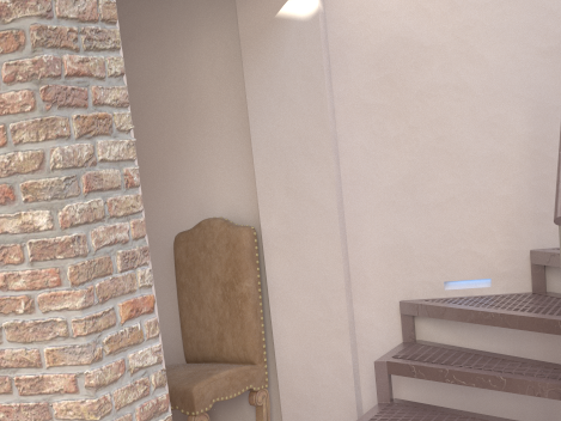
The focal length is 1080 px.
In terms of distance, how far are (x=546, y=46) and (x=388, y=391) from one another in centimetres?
156

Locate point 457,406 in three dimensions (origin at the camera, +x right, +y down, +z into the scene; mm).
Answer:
(821, 897, 4999)

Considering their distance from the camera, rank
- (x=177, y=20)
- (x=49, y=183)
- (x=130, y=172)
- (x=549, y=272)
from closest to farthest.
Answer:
(x=49, y=183) < (x=130, y=172) < (x=549, y=272) < (x=177, y=20)

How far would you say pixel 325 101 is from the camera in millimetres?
5040

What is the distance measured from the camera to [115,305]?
3161 millimetres

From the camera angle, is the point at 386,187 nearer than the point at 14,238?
No

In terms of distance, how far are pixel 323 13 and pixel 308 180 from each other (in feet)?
2.35

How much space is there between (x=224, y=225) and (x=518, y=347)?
1472mm

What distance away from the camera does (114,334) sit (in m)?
3.13

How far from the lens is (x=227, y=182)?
534cm

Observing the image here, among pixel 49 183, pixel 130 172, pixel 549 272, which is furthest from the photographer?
pixel 549 272

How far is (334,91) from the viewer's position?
5.12 metres

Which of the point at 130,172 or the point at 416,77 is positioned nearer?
the point at 130,172

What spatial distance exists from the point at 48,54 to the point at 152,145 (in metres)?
2.50

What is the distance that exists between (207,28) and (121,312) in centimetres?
243

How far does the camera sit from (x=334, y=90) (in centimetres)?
512

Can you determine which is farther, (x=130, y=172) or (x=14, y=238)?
(x=130, y=172)

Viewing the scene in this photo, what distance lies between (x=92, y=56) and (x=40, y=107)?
279 millimetres

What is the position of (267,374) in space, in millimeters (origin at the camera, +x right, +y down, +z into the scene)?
(-60, 783, 5191)

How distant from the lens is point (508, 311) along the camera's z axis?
435 centimetres

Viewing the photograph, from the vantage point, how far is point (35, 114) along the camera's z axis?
2.99 meters

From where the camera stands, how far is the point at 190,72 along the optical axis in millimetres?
5375

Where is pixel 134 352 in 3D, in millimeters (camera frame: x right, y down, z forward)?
(-436, 418, 3219)
